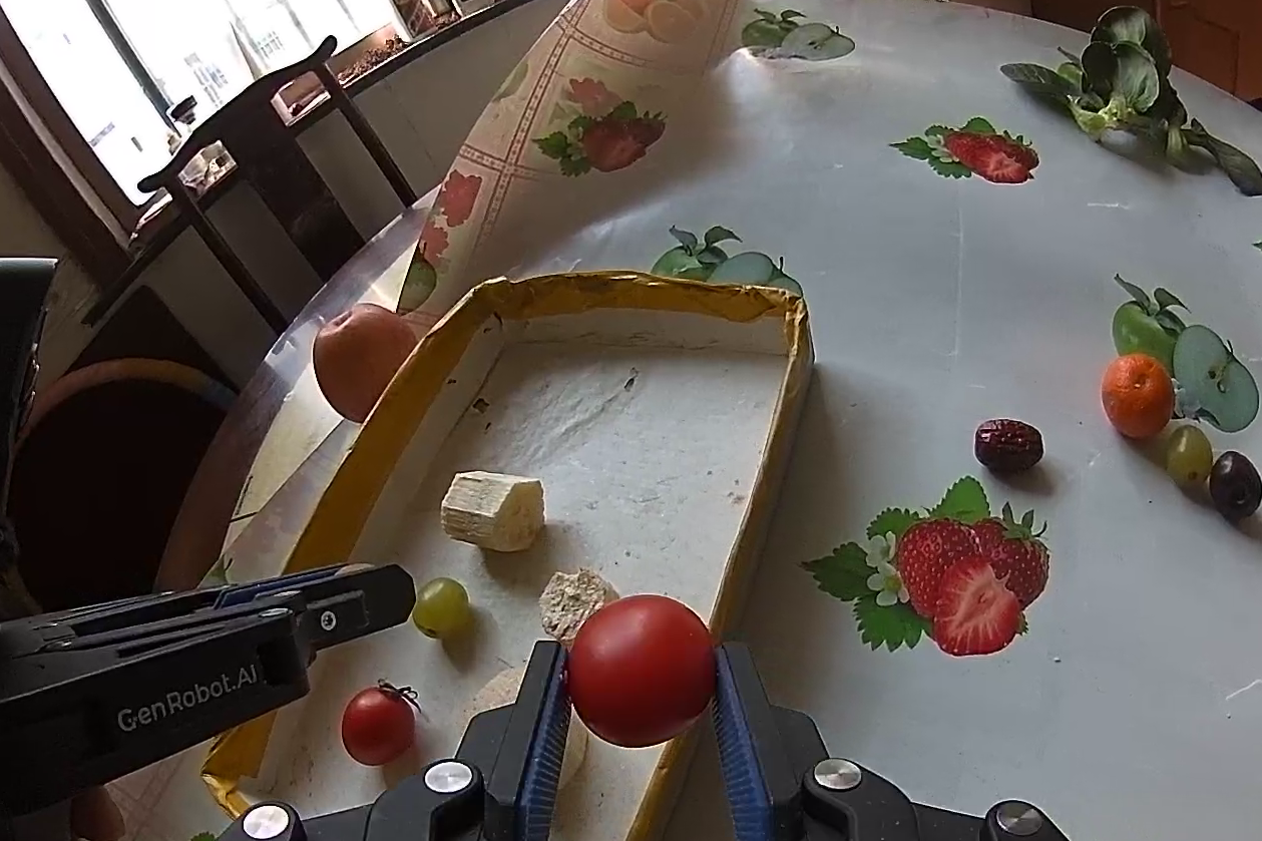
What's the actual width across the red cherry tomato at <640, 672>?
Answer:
1.1 inches
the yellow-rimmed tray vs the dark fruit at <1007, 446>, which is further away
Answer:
the yellow-rimmed tray
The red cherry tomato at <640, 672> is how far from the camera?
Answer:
4.3 inches
